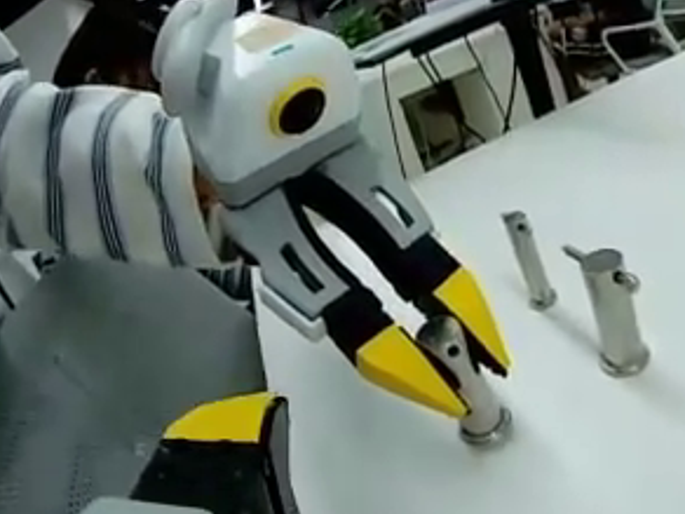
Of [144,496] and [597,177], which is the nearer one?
[144,496]

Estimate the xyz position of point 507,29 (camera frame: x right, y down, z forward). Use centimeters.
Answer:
(27.1, -39.7, 76.7)

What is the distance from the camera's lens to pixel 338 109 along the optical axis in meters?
0.205

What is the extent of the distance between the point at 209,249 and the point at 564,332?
0.206m

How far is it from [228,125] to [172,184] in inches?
3.60

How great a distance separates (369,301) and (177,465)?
0.347 ft

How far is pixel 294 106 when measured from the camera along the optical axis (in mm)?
185

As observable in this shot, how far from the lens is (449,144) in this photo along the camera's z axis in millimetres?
2683

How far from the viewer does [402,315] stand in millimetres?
359

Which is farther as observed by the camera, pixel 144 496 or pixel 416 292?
pixel 416 292

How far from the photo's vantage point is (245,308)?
1.594 feet

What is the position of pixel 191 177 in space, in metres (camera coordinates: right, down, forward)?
(-0.082, -0.038, 0.255)

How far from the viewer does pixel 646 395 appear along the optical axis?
0.194m

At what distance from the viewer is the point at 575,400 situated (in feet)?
0.711

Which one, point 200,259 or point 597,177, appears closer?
point 200,259

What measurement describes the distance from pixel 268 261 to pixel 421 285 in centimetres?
6.6

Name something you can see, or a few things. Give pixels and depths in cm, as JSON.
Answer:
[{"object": "held pin", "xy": [470, 390], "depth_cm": 20.3}]

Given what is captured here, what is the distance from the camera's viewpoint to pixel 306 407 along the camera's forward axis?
31.7cm
